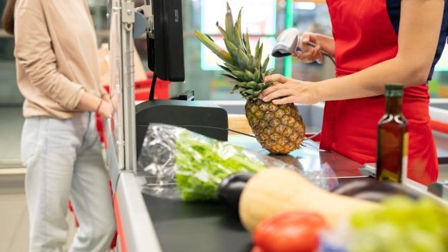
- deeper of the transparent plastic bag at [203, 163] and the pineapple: pineapple
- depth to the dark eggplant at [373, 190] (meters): 1.20
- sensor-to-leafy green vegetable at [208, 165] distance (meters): 1.46
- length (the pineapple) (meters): 0.36
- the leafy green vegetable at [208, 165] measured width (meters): 0.15
